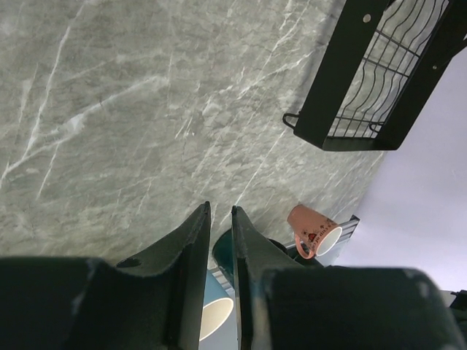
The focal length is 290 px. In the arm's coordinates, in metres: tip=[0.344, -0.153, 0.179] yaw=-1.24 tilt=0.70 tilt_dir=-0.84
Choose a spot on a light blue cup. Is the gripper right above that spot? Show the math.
Light blue cup: at (217, 315)
Where the gripper would land: (114, 109)
Error right in the picture: about 0.046 m
Error up in the picture: about -0.279 m
Picture right, in the arm's axes = (cos(yaw), sin(yaw)) = (cos(-1.24), sin(-1.24)) = (0.325, -0.946)
Picture up, in the arm's axes = (-sin(yaw), cos(yaw)) = (0.946, 0.325)
Move = error right * picture right + error up * picture up = 0.046 * (0.325, -0.946) + (-0.279) * (0.946, 0.325) = (-0.249, -0.134) m
Target = tip + move = (0.344, -0.153) + (-0.249, -0.134) = (0.095, -0.287) m
Length of the move = sqrt((-0.249)^2 + (-0.134)^2) = 0.283 m
Lined up (within 0.02 m)? 0.283 >= 0.02, so no
